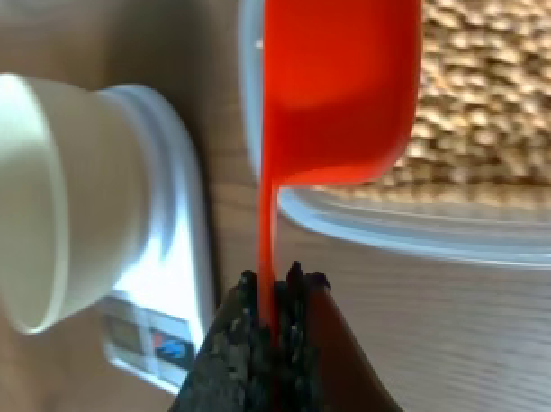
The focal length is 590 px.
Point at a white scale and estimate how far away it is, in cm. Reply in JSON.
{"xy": [161, 304], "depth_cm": 40.1}
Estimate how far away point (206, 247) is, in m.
0.38
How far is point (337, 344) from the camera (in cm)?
7.0
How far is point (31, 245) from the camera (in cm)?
43.8
